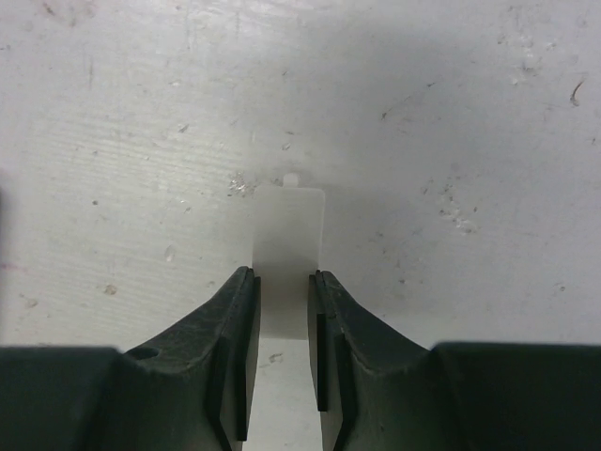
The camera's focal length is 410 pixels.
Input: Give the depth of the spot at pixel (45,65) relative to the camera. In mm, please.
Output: 136 mm
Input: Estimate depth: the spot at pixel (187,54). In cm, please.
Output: 13.5 cm
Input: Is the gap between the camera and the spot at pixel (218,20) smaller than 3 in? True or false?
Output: false
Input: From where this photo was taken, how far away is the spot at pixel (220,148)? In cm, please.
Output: 14.7 cm
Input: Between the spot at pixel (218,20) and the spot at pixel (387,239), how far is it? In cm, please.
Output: 9.9 cm
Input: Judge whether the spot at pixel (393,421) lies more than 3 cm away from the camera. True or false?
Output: true
